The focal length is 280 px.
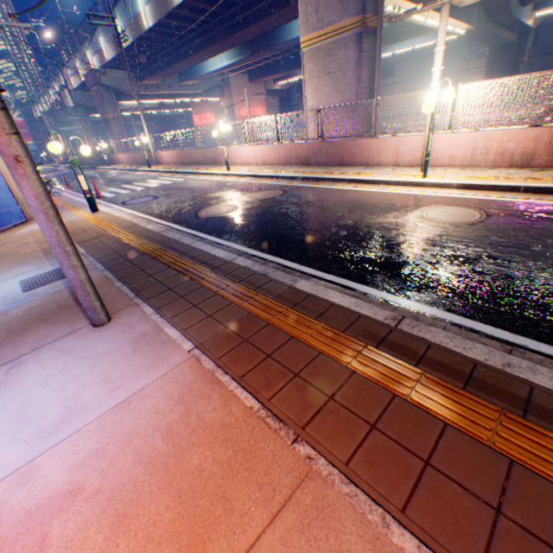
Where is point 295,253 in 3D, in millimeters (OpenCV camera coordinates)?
(353, -416, 5020)

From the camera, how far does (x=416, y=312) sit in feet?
10.5

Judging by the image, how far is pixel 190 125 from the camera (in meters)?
74.1

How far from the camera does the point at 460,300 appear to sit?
10.8ft

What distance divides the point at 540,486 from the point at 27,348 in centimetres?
450

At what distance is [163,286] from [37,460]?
238 centimetres

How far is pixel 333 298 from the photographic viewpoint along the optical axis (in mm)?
3260

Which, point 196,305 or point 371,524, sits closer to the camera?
point 371,524

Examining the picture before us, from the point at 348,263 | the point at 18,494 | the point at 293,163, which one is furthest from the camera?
the point at 293,163

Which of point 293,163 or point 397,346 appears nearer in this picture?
point 397,346

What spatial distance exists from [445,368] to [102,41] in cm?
3866

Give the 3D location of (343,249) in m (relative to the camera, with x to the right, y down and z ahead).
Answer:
(1.20, -0.49, 4.95)

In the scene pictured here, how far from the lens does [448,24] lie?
59.4 ft

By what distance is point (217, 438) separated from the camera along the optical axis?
1927mm

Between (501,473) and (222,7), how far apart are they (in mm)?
26865

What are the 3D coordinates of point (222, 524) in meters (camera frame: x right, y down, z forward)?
(-0.29, 1.35, 1.50)

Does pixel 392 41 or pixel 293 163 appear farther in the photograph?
pixel 392 41

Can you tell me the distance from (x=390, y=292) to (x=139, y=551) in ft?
10.9

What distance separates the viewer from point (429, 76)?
4303cm

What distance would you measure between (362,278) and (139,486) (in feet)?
11.0

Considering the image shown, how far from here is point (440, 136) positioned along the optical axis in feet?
28.9

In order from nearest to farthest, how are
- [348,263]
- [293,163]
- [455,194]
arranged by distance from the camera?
[348,263]
[455,194]
[293,163]

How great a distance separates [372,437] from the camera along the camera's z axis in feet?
5.94
